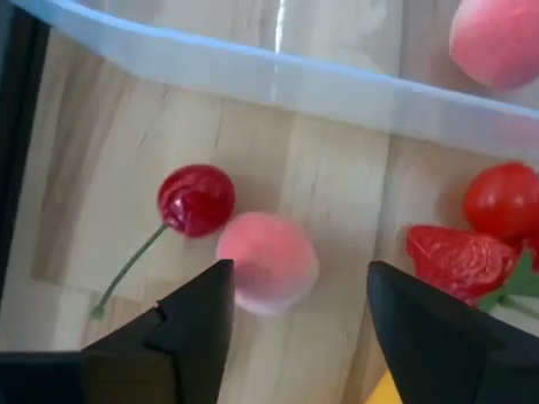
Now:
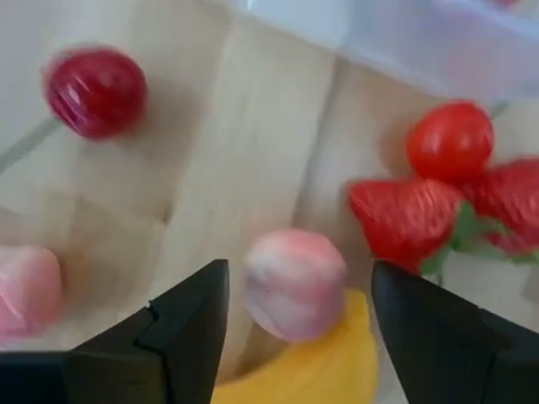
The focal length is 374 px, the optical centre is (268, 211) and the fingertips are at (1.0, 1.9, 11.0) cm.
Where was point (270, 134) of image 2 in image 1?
[339, 207]
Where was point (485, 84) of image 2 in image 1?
[534, 145]
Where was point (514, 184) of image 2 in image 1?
out of view
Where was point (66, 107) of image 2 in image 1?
[173, 213]
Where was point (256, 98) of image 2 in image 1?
[323, 178]
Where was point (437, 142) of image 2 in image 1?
[491, 200]
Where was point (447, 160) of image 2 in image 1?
[502, 217]
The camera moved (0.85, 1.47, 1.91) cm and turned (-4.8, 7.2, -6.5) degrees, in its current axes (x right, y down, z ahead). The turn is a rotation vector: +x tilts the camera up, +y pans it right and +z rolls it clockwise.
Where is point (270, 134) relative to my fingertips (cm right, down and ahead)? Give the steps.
Same point in image 1: (339, 207)
Lens distortion: small
Corrected for the turn = (339, 207) rotated by (4.8, -7.2, 6.5) degrees = (293, 181)
Disparity in y = 181 − 134 = 47 px
Pixels from centre = 181 − 211 = -30 px
Depth = (focal length × move down − pixels from centre × move ahead) ÷ disparity = (374 × 1.47 − (-30) × 1.91) ÷ 47 = (549.78 − (-57.3)) ÷ 47 = 607.08 ÷ 47 = 12.9 cm
Right of the camera = (x − centre x) × depth ÷ focal length = (270 − 268) × 12.9 ÷ 374 = 0.1 cm
Down from the camera = (y − centre y) × depth ÷ focal length = (134 − 211) × 12.9 ÷ 374 = -2.7 cm
Offset = (right, down, depth) − fingertips = (0.1, -2.7, 12.9) − (1.0, 1.9, 11.0) = (-0.9, -4.6, 1.9) cm
Would closing now pinch that exact spot? no
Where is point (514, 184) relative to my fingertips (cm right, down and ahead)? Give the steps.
Same point in image 1: out of view, so can't triangulate
Estimated depth ≈ 10.8 cm
Right of the camera = (x − centre x) × depth ÷ focal length = (514 − 268) × 10.8 ÷ 374 = 7.1 cm
Down from the camera = (y − centre y) × depth ÷ focal length = (184 − 211) × 10.8 ÷ 374 = -0.8 cm
Offset = (right, down, depth) − fingertips = (7.1, -0.8, 10.8) − (1.0, 1.9, 11.0) = (6.1, -2.7, -0.2) cm
Would closing now pinch that exact spot? no
